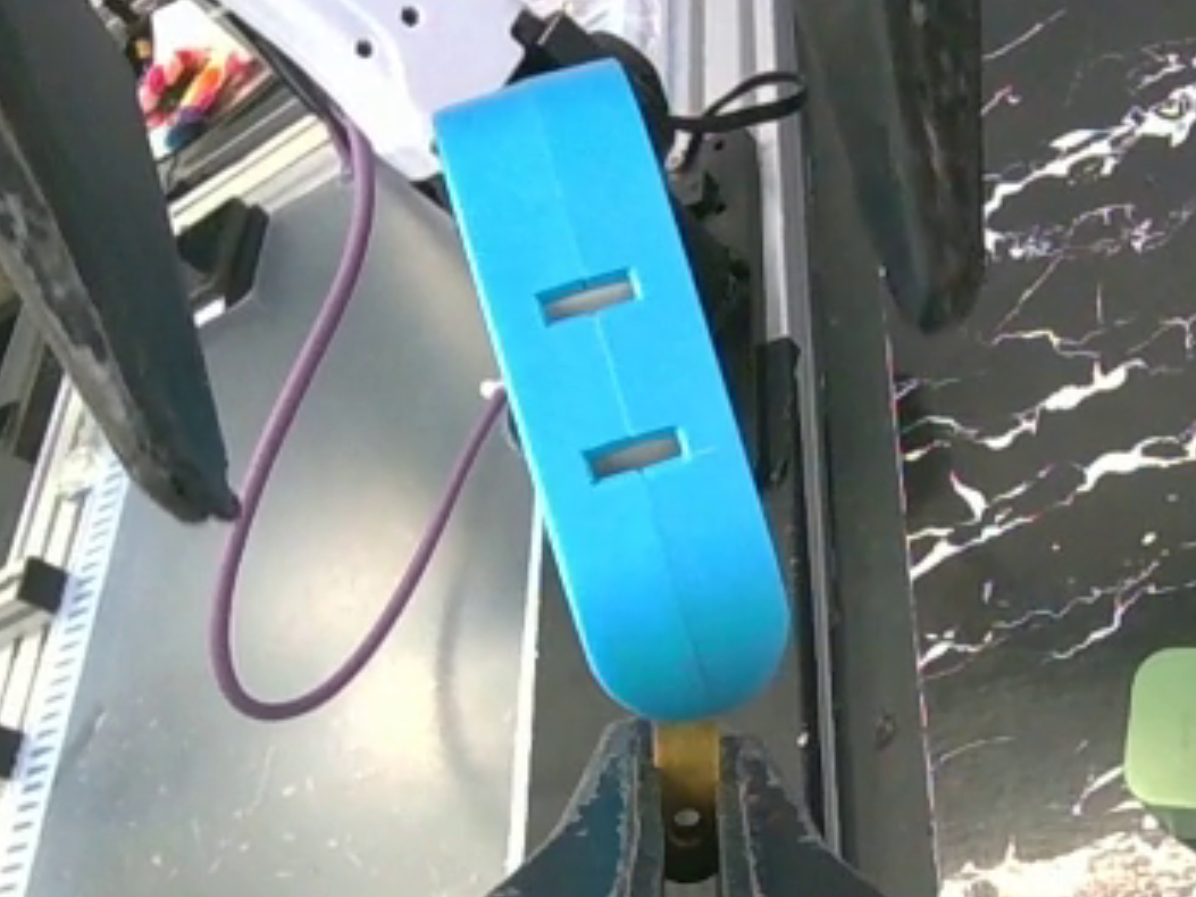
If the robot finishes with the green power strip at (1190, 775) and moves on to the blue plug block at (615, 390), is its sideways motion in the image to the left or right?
left
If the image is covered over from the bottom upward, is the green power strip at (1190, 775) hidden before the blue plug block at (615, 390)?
yes
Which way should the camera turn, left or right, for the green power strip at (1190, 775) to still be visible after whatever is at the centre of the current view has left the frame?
right
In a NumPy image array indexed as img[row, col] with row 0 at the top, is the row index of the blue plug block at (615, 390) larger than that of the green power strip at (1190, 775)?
no
